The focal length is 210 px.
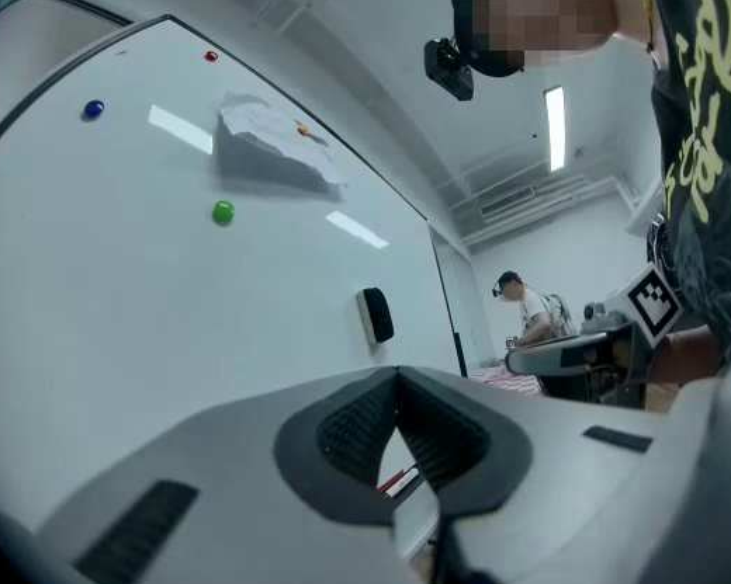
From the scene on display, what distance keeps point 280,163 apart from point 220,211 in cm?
17.0

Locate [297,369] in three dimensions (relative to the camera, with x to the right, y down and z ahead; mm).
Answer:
(-94, 107, 284)

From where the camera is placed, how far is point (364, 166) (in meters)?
0.606

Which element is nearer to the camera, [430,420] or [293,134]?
[430,420]

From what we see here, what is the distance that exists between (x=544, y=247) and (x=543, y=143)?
1.681 metres

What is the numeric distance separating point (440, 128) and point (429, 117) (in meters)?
0.227

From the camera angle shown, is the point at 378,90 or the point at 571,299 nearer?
the point at 378,90

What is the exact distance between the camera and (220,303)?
0.230 meters

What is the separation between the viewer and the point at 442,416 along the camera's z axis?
7.4cm

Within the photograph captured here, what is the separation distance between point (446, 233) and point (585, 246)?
2419mm

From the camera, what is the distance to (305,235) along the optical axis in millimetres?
360

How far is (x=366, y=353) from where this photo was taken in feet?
1.300

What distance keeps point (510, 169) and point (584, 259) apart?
1898 millimetres

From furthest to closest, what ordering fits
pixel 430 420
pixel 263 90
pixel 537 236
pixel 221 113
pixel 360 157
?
pixel 537 236
pixel 360 157
pixel 263 90
pixel 221 113
pixel 430 420

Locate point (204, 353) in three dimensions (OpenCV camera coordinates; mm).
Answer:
(-172, 68, 202)

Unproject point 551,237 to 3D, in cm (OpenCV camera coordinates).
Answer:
(307.9, -84.9, 266.4)

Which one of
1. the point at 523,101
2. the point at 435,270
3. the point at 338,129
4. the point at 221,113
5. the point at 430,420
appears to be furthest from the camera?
the point at 523,101

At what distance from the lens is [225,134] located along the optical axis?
0.861 feet

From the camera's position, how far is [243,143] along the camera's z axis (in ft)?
0.947

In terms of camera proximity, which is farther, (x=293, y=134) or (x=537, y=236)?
(x=537, y=236)

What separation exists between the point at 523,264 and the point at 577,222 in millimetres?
1223

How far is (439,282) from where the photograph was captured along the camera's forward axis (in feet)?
2.701

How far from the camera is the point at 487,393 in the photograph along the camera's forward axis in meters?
0.074
